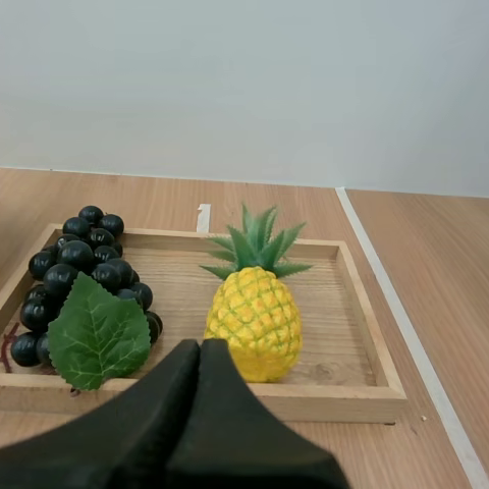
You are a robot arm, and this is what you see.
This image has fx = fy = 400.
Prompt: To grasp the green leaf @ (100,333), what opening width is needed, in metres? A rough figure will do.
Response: roughly 0.05 m

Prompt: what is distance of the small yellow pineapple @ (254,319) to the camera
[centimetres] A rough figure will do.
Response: roughly 21 cm

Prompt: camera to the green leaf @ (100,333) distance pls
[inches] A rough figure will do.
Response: roughly 9 in

